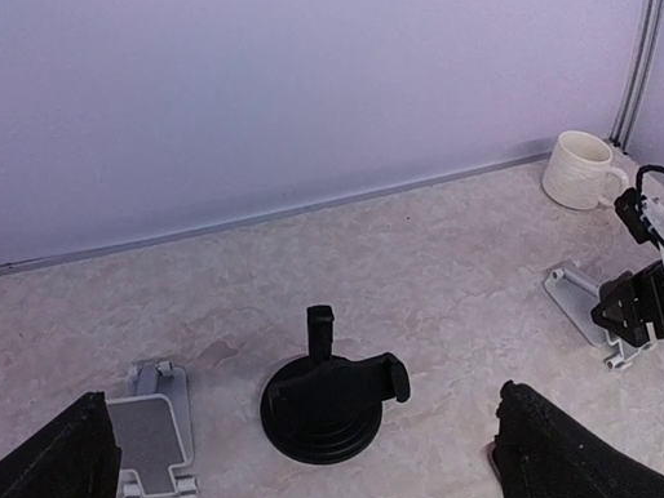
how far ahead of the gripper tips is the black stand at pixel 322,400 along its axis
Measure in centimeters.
10.0
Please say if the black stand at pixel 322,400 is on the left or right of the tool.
right
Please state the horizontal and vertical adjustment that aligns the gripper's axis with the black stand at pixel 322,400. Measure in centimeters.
right by 1.2, down by 12.1
